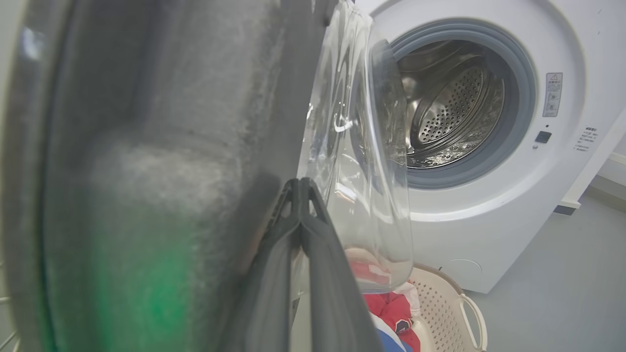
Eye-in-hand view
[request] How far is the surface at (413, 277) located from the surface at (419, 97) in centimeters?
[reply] approx. 58.1 cm
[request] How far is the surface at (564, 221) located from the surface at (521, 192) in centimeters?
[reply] approx. 92.7 cm
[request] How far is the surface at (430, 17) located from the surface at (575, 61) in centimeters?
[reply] approx. 26.1 cm
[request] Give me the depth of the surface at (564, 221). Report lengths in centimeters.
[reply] approx. 104.8 cm
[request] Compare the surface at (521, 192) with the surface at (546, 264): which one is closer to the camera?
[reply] the surface at (521, 192)
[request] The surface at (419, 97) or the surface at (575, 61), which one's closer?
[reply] the surface at (575, 61)
